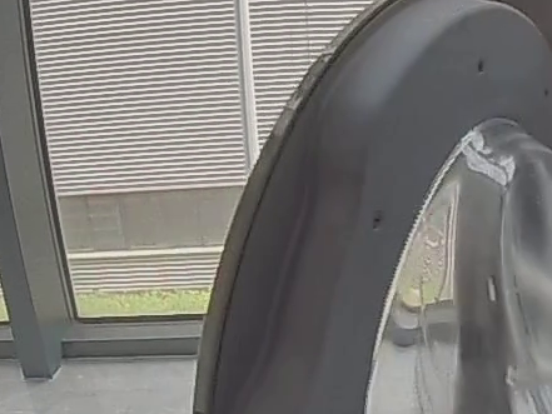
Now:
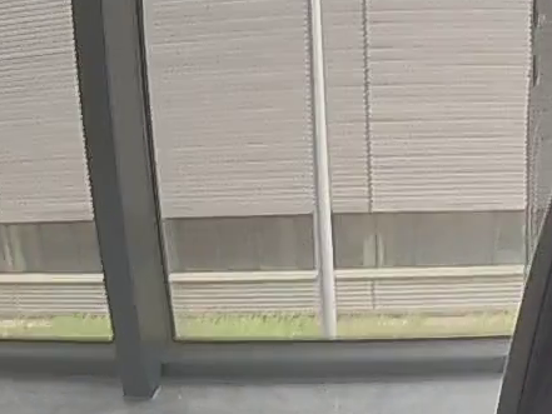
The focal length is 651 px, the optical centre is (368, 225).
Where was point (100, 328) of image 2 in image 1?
[0, 309]
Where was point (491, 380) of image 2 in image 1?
hidden
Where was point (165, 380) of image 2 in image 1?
[66, 360]
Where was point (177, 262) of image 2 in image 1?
[84, 239]
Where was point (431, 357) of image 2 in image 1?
hidden
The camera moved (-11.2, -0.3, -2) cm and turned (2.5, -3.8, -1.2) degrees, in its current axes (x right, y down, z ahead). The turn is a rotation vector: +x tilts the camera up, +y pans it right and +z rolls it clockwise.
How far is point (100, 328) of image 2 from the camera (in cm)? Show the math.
In image 1: (0, 309)
Lens distortion: too large to triangulate
Depth by eye ≈ 142.8 cm
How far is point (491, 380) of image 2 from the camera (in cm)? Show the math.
In image 1: hidden, so can't triangulate
Depth by eye ≈ 132.3 cm
